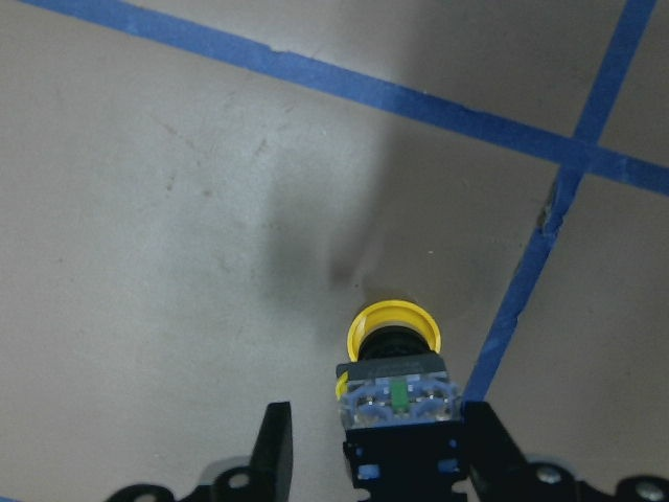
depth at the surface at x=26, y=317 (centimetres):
20.7
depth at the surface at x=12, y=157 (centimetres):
18.6
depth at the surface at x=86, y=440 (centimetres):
22.7
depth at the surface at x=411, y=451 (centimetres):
13.5
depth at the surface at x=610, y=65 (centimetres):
17.1
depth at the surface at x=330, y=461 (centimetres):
22.8
